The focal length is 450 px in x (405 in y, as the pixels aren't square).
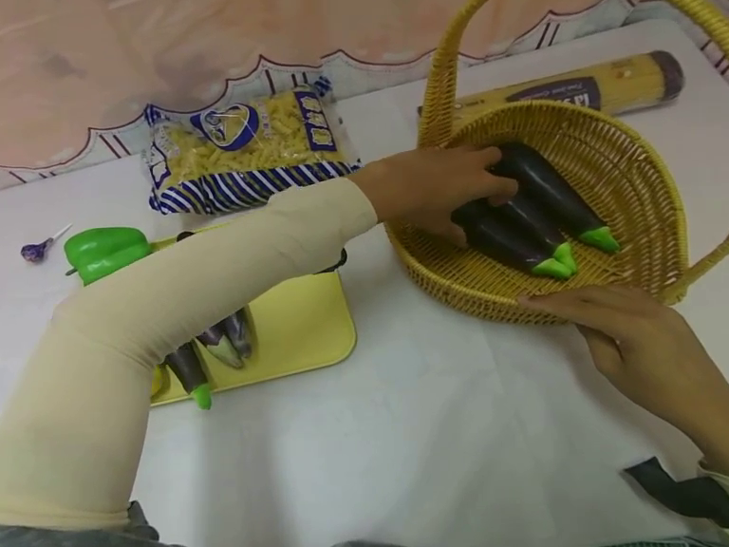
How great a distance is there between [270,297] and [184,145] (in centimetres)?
24.2

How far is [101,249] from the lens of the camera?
464 millimetres

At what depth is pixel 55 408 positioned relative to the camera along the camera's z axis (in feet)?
0.593

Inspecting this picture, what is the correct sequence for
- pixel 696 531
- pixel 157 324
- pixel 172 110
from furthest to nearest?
pixel 172 110, pixel 696 531, pixel 157 324

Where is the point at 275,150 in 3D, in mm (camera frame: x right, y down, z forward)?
(-104, -157, 527)

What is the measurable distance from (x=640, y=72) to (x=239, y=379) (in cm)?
57.2

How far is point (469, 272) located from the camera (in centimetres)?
50.7

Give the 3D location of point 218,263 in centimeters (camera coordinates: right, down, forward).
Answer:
(-8.8, -0.7, 26.5)

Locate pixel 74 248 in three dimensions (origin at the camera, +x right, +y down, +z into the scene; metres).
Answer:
(-0.317, -0.031, 0.458)

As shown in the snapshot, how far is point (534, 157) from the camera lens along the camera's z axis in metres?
0.515

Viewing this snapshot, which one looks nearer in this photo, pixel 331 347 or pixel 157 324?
pixel 157 324

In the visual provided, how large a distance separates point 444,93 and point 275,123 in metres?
0.199

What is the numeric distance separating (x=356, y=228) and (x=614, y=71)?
0.416 meters

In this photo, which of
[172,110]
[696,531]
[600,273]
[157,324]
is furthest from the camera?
[172,110]

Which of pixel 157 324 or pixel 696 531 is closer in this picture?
pixel 157 324

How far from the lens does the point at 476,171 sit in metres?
0.395

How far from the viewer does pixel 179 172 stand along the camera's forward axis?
517mm

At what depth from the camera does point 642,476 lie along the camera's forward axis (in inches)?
15.25

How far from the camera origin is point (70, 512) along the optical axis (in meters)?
0.165

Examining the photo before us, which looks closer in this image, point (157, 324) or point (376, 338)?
point (157, 324)

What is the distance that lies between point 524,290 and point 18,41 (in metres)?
0.584

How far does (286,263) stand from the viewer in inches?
11.88

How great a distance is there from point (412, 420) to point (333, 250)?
0.225 metres
